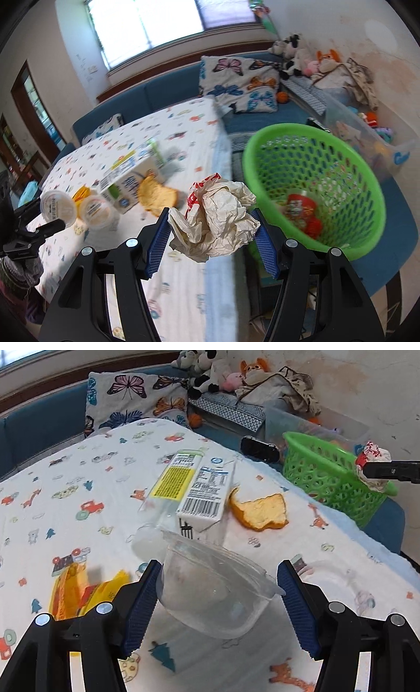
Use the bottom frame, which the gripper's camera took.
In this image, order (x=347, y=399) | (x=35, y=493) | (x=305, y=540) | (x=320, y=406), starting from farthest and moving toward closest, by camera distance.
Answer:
(x=320, y=406) → (x=347, y=399) → (x=35, y=493) → (x=305, y=540)

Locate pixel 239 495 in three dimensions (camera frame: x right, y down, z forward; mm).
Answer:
(42, -35, 315)

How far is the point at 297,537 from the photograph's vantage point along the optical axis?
0.862 ft

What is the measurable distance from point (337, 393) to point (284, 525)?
36.59 inches

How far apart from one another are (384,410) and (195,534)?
99.8cm

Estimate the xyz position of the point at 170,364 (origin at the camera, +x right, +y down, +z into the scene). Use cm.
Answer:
(-26.2, -98.2, 117.1)

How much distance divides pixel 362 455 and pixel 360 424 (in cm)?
82.3

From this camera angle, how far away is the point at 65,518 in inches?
10.85

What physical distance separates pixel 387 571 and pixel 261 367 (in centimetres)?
119.5

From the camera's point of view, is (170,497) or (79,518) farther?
(79,518)

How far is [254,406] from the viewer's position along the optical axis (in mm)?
975

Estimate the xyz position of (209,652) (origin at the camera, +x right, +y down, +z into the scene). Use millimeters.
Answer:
(-1, 113, 169)

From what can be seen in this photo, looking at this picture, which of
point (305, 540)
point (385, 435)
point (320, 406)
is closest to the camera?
point (305, 540)

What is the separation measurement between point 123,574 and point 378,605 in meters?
0.276

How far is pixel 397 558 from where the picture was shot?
22.9 centimetres

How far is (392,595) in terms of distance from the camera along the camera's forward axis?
19.3cm

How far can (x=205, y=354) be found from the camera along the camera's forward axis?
41.97 inches

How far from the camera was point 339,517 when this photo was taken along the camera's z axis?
0.934 ft

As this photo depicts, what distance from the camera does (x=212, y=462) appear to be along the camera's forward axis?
0.854ft

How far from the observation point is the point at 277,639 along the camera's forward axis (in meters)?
0.176

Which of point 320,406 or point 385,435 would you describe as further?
point 320,406

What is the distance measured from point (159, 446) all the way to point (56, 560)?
0.293m

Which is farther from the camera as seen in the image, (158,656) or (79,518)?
(79,518)
